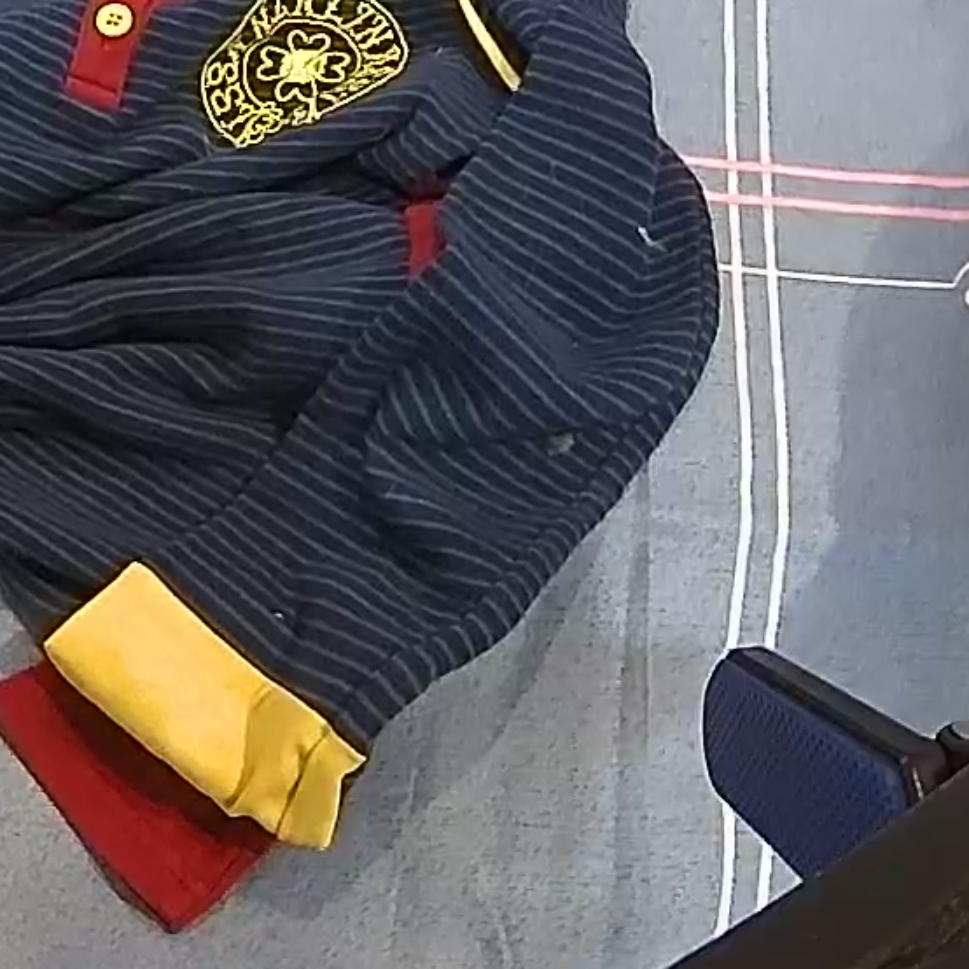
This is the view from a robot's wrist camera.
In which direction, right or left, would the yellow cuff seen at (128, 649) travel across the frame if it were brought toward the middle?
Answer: right
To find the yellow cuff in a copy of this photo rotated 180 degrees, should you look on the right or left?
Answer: right
